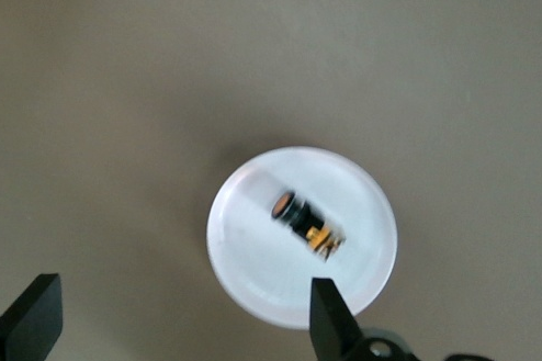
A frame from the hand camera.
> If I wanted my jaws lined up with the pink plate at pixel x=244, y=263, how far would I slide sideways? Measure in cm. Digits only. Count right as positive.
4.1
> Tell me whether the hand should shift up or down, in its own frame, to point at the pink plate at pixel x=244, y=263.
down
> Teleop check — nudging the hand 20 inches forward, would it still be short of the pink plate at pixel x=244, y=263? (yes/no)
No.
